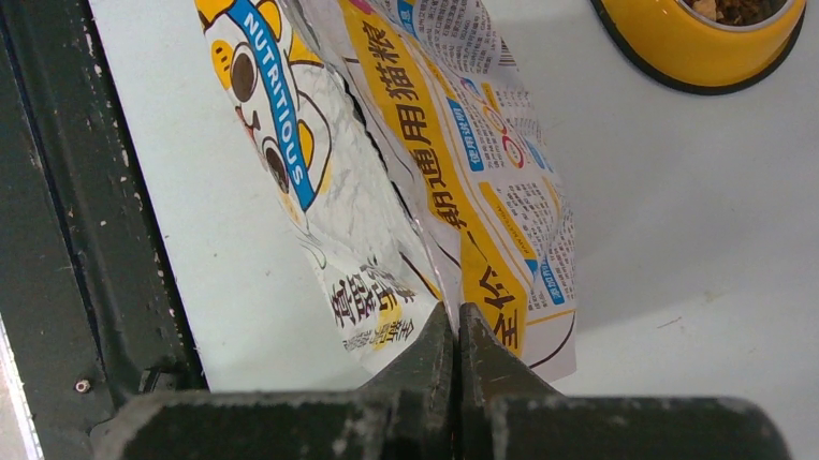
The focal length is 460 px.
distance camera to the yellow double bowl at pixel (710, 58) ... 411 mm
the yellow double bowl at pixel (710, 58) left/right of gripper ... right
